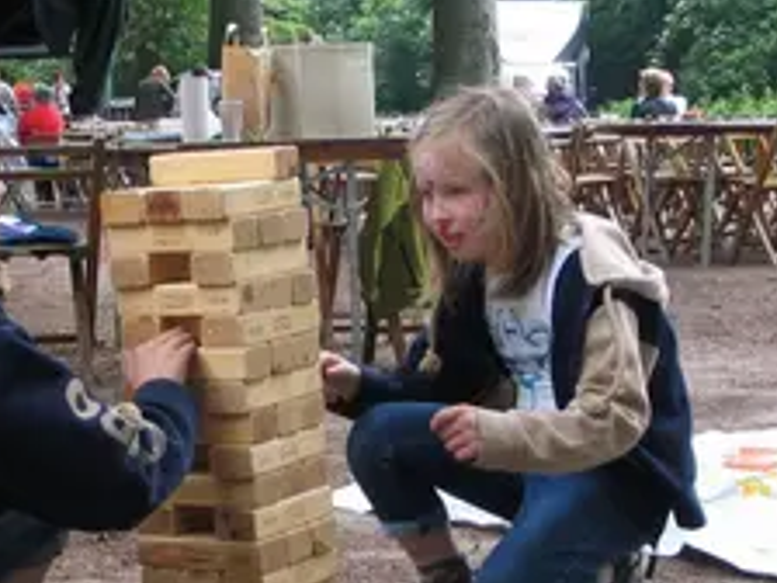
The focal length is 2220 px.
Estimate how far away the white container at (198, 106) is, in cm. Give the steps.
Endpoints: (193, 71), (200, 141)
Real size ≈ 23.9 cm
Apparent size = sqrt((200 - 193)^2 + (141 - 71)^2) = 70 px
Distance = focal length * real size / apparent size = 2220 * 23.9 / 70 = 758.0 cm
